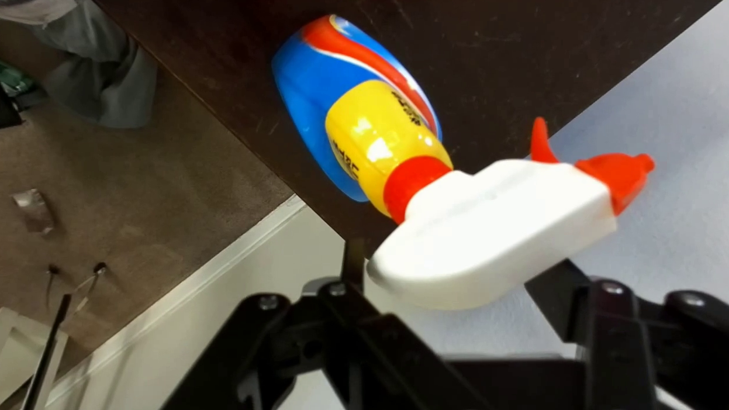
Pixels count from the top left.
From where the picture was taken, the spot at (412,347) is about 0.090 m away.
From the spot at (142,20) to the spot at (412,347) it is 0.317 m.
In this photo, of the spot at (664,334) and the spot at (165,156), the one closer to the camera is the spot at (664,334).
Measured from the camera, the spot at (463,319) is 0.657 m away.
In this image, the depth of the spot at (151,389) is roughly 1.053 m.
